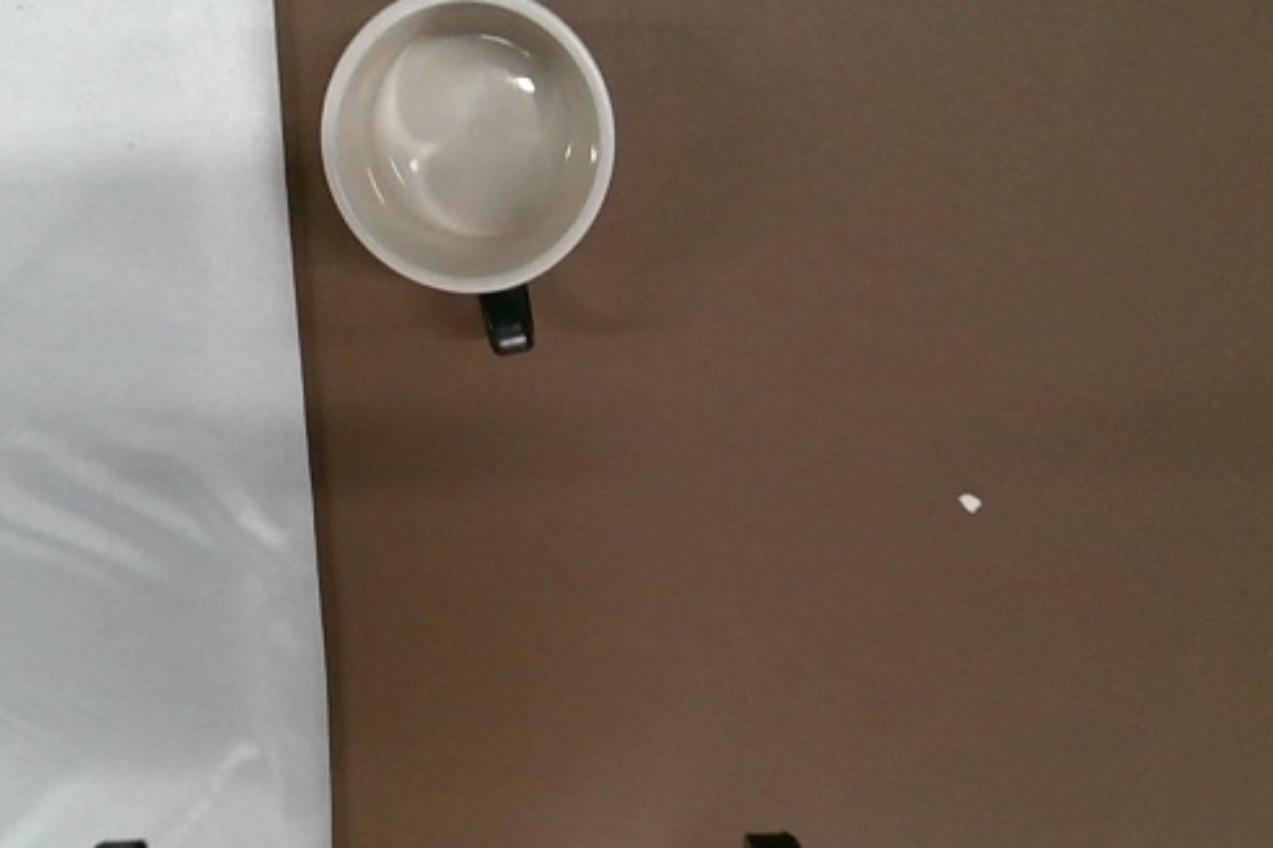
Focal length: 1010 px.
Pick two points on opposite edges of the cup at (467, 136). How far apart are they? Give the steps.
Actual size ≈ 9.7 cm
Opposite edges: (400, 274), (534, 1)
Apparent size = √((534 − 400)² + (274 − 1)²) = 304 px
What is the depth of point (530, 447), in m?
0.451
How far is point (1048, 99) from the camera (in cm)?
39.1
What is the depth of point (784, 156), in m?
0.402
